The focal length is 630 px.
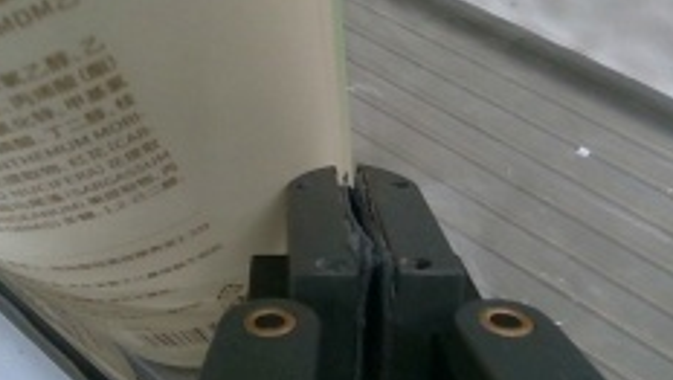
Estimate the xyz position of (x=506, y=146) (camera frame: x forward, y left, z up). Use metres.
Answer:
(0.184, -0.048, 0.013)

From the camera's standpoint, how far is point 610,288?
164mm

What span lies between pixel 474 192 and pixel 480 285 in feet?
0.087

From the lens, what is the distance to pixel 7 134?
0.058m

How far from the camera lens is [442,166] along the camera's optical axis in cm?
18.2

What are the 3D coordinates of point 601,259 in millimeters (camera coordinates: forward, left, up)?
(168, -68, -18)

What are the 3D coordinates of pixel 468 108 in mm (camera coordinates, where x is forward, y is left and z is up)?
(190, -39, 24)

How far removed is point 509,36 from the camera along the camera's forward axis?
200mm

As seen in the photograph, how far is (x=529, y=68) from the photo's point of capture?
0.638ft

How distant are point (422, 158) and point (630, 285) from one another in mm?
63

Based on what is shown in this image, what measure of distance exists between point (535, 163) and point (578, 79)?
3.2 cm

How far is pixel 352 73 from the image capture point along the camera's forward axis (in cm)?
19.8

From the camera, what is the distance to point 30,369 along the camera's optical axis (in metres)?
0.163

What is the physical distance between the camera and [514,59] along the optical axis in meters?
0.196

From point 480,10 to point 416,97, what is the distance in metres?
0.039

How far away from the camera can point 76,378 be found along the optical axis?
0.531 feet
